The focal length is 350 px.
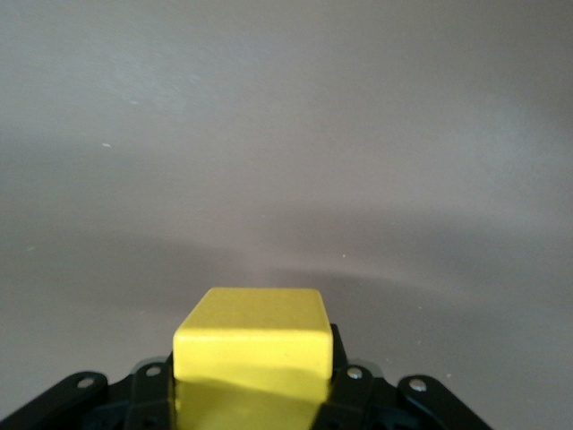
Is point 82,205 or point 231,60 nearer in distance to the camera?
point 231,60

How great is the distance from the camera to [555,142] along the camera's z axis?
0.219 meters

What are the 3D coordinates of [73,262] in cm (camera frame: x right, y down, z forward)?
(-15.4, 3.3, 24.6)

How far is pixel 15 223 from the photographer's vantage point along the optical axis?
9.52 inches

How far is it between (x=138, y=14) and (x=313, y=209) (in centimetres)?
16.5

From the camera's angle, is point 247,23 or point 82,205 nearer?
point 247,23

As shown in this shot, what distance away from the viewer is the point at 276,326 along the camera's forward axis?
0.112 m

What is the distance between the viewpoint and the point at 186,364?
0.108 metres

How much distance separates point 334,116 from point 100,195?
16.6 centimetres

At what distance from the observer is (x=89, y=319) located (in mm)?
253

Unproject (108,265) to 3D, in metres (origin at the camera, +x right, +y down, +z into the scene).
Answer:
(-0.128, 0.035, 0.245)

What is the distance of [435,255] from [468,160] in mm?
66

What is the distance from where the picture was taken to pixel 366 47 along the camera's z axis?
21.3 centimetres

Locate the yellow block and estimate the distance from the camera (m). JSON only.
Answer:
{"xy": [252, 344], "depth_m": 0.107}

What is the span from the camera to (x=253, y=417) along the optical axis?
10.8 centimetres

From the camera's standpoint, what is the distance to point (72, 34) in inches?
8.56

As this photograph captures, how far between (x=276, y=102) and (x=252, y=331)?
157 mm
